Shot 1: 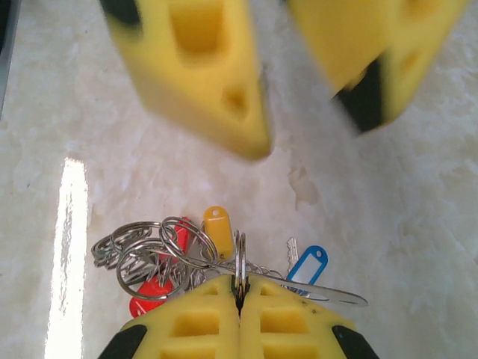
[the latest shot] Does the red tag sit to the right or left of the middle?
left
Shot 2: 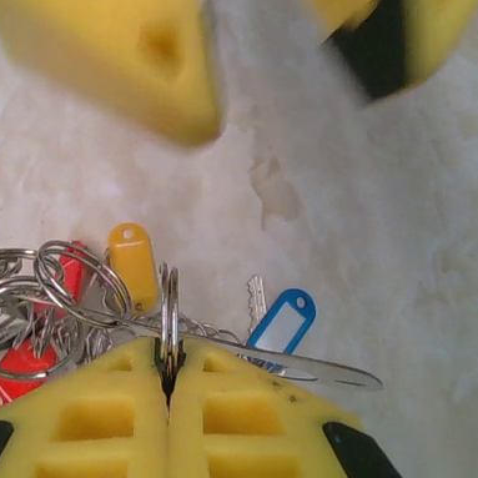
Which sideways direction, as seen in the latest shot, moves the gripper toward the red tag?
left
